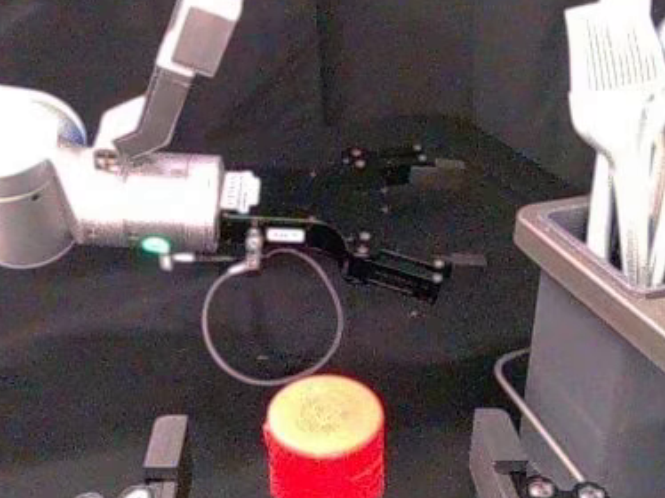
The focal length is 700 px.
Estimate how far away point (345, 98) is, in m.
0.870
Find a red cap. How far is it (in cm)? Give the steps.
Position in the image: (326, 452)
Opposite edges: (267, 449), (384, 449)
Size in pixels = 384 - 267 = 117 px
Actual size ≈ 2.8 cm
Depth = focal length · actual size / size in pixels = 700 · 2.8 / 117 = 16.8 cm
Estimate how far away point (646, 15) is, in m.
0.255
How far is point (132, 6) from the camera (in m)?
0.765
